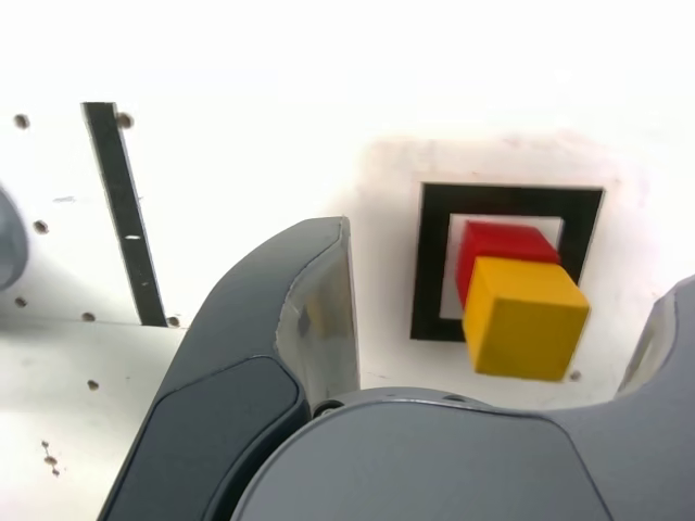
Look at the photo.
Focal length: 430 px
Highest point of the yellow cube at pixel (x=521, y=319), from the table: 7.9 centimeters
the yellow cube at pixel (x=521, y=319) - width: 5.3 centimeters
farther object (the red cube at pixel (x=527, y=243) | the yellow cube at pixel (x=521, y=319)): the red cube
